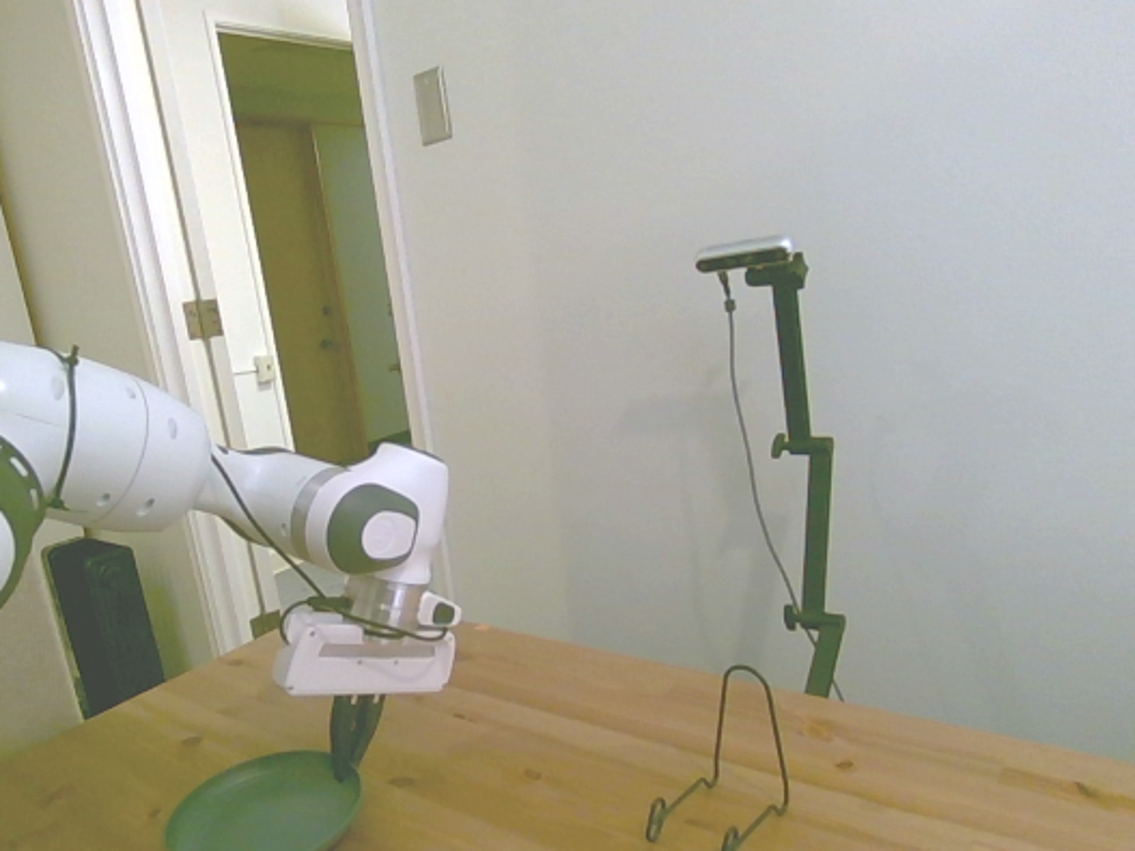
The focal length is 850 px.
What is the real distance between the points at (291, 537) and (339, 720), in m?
0.22
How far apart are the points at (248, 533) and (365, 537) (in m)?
0.13
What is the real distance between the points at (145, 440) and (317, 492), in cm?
21.9
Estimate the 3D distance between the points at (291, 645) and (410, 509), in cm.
17.2
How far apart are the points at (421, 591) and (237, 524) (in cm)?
18.8
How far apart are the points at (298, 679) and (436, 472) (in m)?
0.24
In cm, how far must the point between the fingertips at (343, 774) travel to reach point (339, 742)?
4.0
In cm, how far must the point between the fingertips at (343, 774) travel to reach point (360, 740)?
4.4
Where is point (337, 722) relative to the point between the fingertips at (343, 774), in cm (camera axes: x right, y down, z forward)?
-0.5, -5.7, -1.3
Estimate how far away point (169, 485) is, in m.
0.57
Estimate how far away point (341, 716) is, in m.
0.87
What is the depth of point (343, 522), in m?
0.74
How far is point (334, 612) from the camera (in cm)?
83.5
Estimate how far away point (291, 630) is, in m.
0.81
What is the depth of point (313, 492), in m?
0.76
